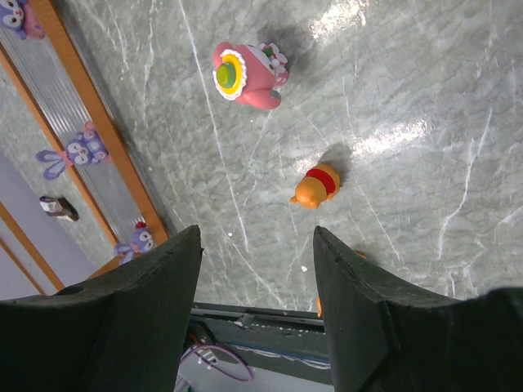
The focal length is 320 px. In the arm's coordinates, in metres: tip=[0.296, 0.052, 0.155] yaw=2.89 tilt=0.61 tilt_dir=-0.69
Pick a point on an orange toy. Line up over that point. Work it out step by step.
Orange toy: at (315, 185)
Where the gripper would land: (362, 124)
Offset right in the image ~ -0.019 m
Offset up in the image ~ -0.044 m
Image right, in the arm's axes = (cos(yaw), sin(yaw)) = (cos(2.89), sin(2.89)) = (-0.969, 0.249)
Image up, in the arm's axes = (-sin(yaw), cos(yaw)) = (-0.249, -0.969)
Move = offset right * image right + offset up * image up = -0.019 * (-0.969, 0.249) + (-0.044) * (-0.249, -0.969) = (0.029, 0.038) m
Target = tip + move = (0.296, 0.052) + (0.029, 0.038) = (0.325, 0.090) m
Distance to move = sqrt(0.029**2 + 0.038**2) = 0.048 m
Lined up to begin with (within 0.02 m)? 0.048 >= 0.02, so no
